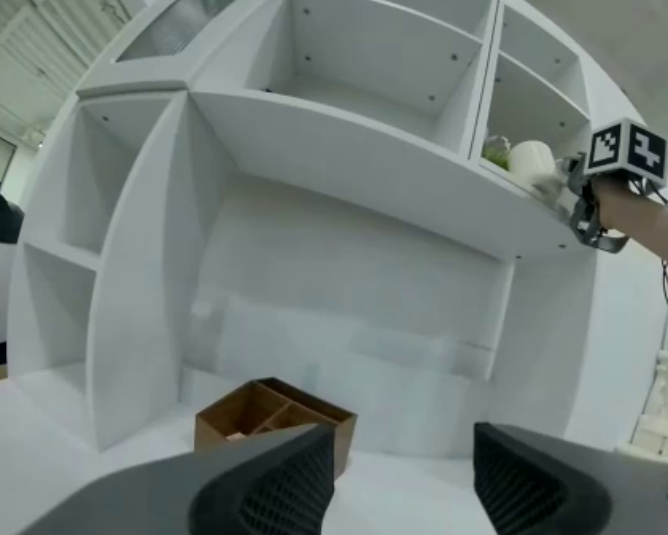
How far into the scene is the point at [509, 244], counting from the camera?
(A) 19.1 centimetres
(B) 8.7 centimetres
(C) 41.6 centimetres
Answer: C
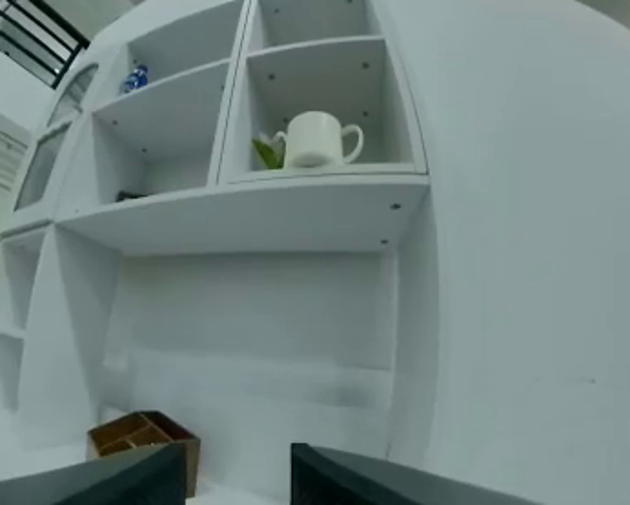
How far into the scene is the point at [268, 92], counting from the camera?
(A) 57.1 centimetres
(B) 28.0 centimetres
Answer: A
